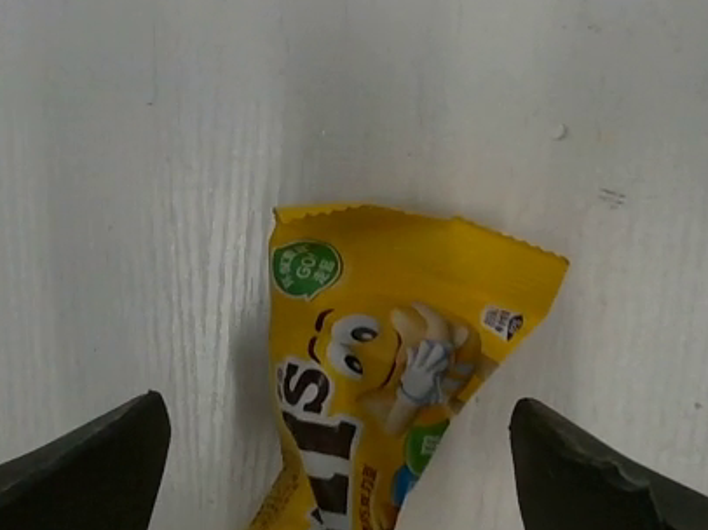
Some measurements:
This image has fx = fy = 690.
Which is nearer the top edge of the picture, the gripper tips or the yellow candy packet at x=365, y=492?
the gripper tips
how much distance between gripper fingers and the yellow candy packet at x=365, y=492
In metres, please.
0.018 metres
